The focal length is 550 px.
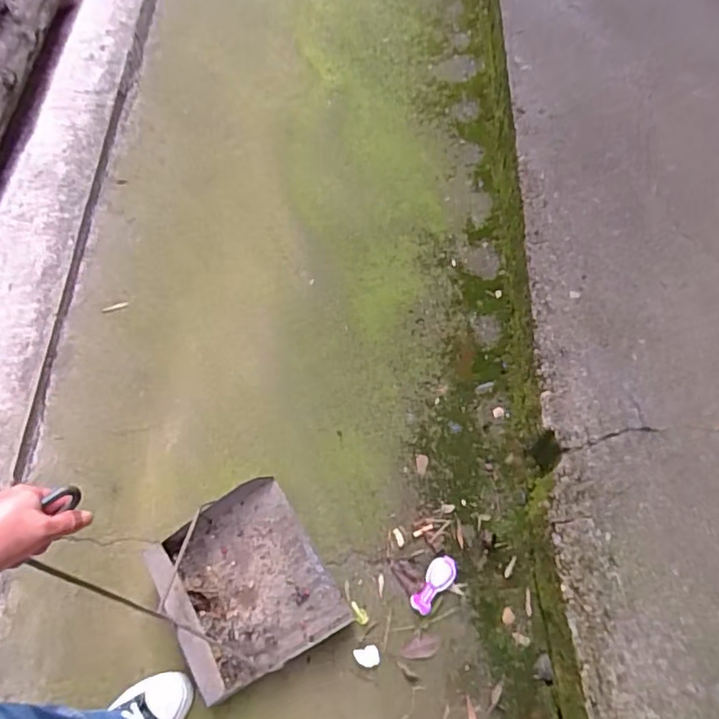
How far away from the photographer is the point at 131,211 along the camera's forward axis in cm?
163.1

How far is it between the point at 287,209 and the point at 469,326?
65.8 centimetres

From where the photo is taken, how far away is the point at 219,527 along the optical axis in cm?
109.1

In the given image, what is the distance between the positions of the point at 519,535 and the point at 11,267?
4.734 feet

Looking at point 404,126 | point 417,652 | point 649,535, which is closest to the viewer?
point 649,535

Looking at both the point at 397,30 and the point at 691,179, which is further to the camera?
the point at 397,30

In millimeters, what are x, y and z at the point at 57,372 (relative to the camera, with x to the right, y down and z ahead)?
(-719, 30, 1320)

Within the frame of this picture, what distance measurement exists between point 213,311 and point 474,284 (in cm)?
67.4

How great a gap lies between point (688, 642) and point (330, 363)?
0.85 m

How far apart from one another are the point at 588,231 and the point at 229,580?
1.00 m

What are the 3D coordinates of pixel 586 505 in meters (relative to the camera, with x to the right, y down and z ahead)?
(0.368, 0.236, 0.899)

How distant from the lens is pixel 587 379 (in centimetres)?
100.3

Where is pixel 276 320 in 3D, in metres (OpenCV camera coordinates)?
(-0.210, -0.098, 1.400)

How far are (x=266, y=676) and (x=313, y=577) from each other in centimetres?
17.9

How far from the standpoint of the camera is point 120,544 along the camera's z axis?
1.11 m

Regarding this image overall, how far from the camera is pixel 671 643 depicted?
773 millimetres

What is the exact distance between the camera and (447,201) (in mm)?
1606

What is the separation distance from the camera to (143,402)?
4.236 feet

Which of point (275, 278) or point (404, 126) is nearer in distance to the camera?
point (275, 278)

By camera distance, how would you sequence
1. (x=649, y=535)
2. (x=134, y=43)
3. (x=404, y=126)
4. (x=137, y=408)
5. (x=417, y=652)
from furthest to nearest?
(x=134, y=43) → (x=404, y=126) → (x=137, y=408) → (x=417, y=652) → (x=649, y=535)

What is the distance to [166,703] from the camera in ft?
3.05

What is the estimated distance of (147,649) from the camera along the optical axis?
3.378 feet

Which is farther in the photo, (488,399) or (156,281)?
(156,281)
